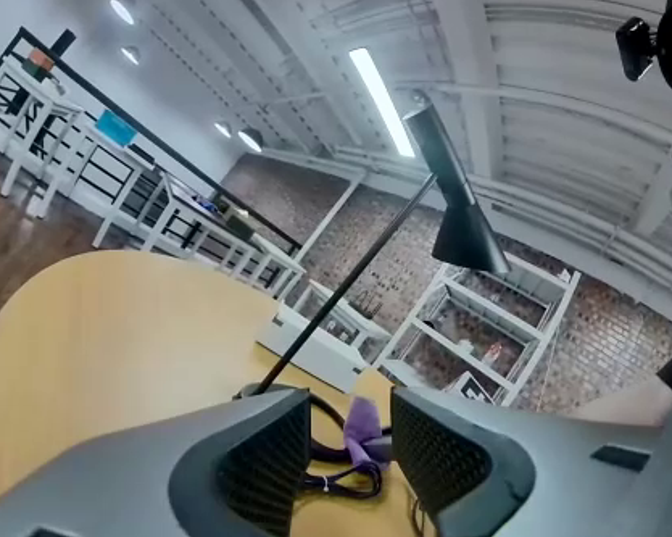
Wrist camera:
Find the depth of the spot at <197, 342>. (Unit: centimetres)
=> 37.4 cm
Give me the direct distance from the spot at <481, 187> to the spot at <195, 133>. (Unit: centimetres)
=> 563.7 cm
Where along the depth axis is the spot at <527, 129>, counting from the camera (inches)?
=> 63.6 in
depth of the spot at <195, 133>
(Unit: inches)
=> 181.5 in
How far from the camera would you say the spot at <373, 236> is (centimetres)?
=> 321.3 cm
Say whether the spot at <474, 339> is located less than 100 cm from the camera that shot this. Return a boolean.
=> false
